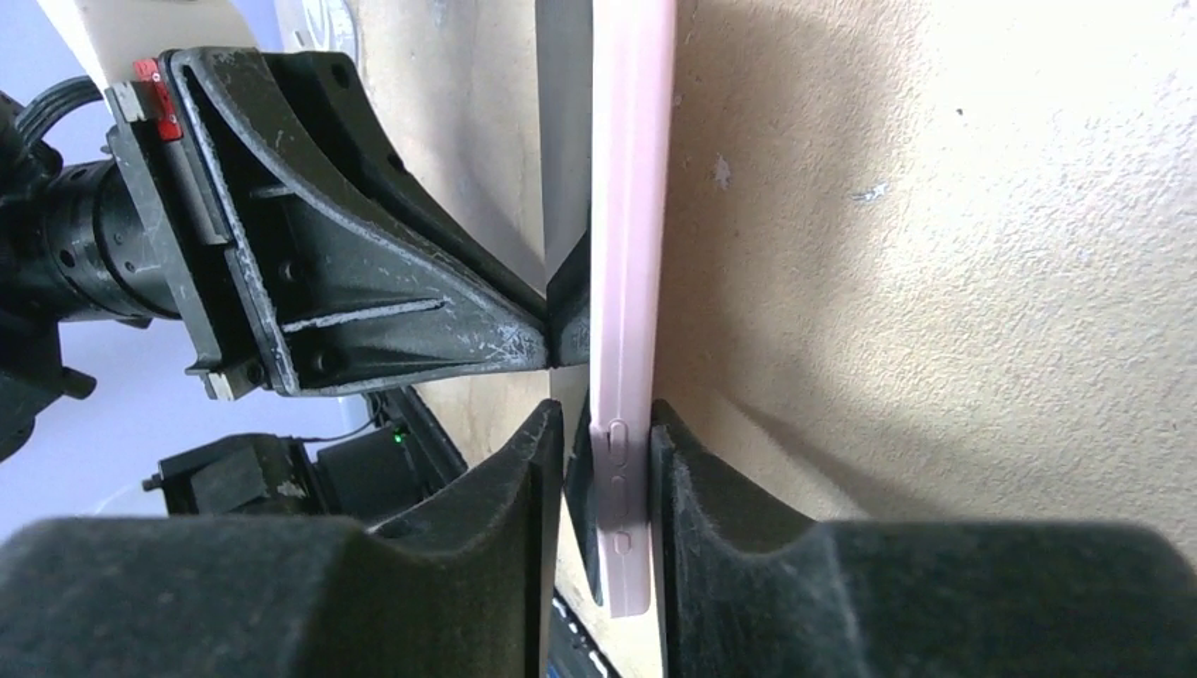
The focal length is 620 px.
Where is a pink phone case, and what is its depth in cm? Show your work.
Position in the image: (621, 201)
Edge pixels: (592, 308), (657, 308)
Size in the image = 657 - 592 = 65 px
True size ≈ 1.2 cm
Depth = focal length · true size / size in the image = 620 · 1.2 / 65 = 11.4 cm
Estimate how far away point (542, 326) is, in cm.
18.2
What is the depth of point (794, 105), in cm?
11.7
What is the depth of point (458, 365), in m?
0.18
